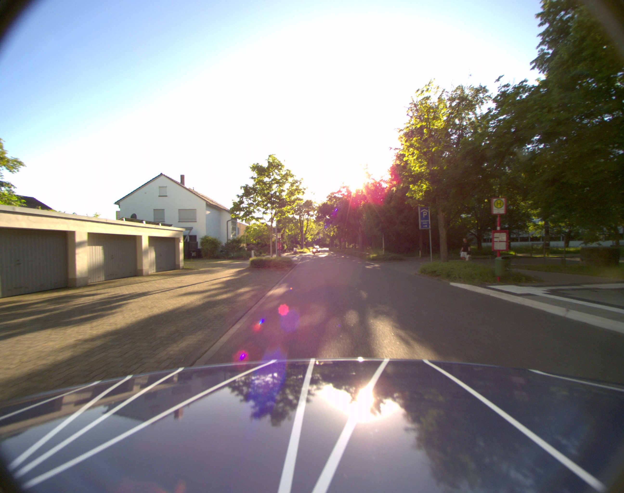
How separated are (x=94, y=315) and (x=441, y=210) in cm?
1407

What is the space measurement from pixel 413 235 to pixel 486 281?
20.4 m

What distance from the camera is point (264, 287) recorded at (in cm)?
919

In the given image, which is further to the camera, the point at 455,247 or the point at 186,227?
the point at 455,247

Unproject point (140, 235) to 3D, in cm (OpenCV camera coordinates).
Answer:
(-809, -64, 1028)

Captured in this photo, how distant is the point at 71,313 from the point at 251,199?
12.4 meters

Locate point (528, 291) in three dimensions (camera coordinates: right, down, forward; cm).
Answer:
(694, 138, 708)

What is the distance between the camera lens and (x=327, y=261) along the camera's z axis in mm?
24302

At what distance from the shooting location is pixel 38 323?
4644 mm

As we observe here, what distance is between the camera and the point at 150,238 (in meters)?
11.1

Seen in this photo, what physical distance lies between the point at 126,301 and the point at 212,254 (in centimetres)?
1733

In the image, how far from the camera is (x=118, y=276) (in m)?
9.38

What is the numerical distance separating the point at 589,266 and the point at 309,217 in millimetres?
46619

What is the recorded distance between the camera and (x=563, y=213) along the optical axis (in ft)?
37.1

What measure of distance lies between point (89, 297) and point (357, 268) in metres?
14.0

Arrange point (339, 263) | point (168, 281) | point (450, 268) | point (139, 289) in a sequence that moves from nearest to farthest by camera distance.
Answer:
point (139, 289)
point (168, 281)
point (450, 268)
point (339, 263)

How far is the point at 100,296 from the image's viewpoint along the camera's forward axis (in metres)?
7.05

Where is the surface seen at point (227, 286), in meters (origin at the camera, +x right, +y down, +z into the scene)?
(-3.58, 1.54, 9.13)

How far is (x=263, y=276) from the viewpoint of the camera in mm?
12130

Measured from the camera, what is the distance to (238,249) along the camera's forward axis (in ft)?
92.6

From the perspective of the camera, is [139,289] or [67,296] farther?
[139,289]

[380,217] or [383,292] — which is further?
[380,217]

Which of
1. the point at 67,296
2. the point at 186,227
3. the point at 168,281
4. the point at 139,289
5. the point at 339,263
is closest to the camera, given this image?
the point at 67,296
